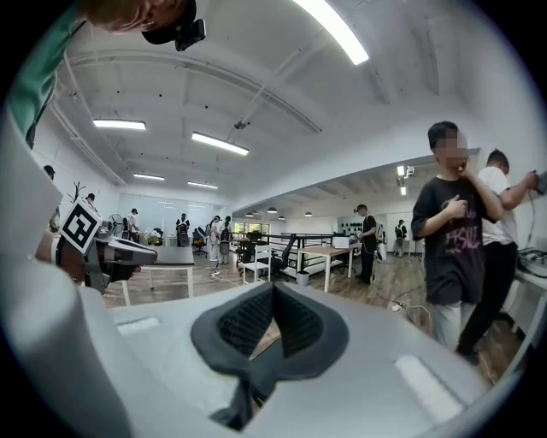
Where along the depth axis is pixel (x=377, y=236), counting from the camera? 7.5 ft
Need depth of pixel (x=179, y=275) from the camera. 8.6 ft
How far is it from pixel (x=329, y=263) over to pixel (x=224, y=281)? 7.3 ft
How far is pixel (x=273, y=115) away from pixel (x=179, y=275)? 14.6 ft
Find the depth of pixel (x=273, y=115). 8.3 ft
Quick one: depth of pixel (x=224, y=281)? 8.5 ft
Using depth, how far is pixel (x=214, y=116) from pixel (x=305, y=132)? 7.7 ft
